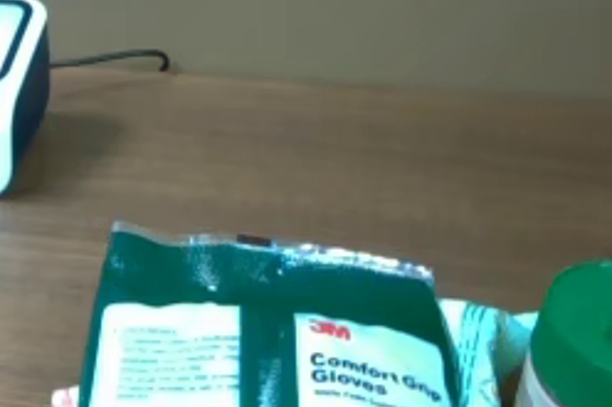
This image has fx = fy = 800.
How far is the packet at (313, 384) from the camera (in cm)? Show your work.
Physical size ~ 13.7 cm
Opposite edges: (82, 384), (462, 384)
Size in the image = 462 - 82 = 380 px
Depth = focal length * physical size / size in the image = 800 * 13.7 / 380 = 28.8 cm
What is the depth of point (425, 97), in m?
0.607
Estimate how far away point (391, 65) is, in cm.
62.5
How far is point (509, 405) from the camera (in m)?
0.300
